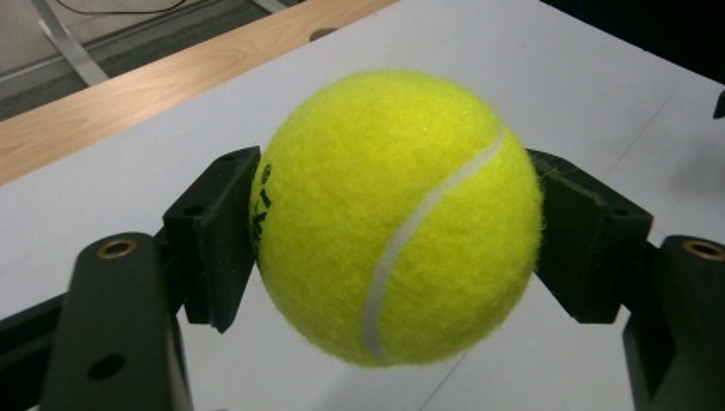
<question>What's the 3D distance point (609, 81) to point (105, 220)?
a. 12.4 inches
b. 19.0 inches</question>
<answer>b</answer>
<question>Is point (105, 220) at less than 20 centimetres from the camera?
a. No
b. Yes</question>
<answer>a</answer>
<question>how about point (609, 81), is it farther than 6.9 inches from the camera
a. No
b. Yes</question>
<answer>b</answer>
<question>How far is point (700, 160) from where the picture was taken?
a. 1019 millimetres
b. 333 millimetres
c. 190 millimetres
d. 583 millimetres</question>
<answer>b</answer>
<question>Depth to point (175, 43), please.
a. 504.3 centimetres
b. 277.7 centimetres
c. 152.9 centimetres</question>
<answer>c</answer>
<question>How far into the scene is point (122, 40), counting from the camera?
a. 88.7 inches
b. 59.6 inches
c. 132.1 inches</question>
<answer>b</answer>
